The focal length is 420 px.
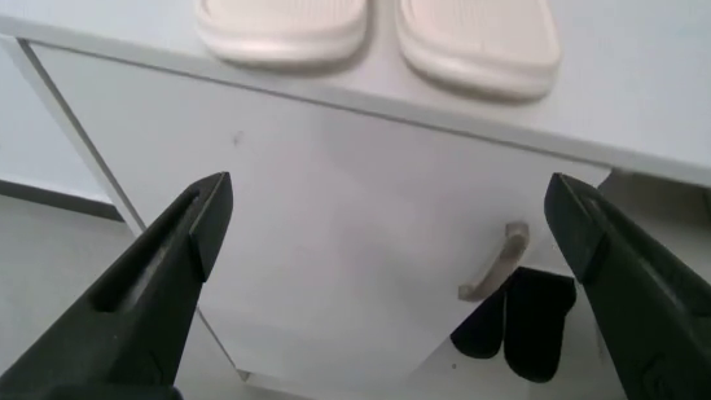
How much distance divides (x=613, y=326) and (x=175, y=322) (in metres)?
0.09

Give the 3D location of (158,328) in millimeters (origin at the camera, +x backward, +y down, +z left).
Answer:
(-79, 24, 37)

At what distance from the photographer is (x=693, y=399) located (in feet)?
0.22

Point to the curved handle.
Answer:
(500, 264)

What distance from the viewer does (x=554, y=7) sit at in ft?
0.71

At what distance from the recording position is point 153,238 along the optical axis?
9.0cm

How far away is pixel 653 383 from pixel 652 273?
2.1 cm

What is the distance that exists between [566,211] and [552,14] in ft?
0.46

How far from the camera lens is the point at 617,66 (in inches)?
7.61

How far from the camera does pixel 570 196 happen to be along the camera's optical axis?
0.358ft

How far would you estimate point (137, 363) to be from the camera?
2.80 inches

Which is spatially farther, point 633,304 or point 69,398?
point 633,304

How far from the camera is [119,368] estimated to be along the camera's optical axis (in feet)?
0.21

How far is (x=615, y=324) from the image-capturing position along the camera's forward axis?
0.09 meters

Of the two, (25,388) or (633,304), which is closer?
(25,388)

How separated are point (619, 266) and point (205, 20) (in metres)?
0.18

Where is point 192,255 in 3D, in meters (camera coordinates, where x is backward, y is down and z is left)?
(-0.098, 0.013, 0.037)
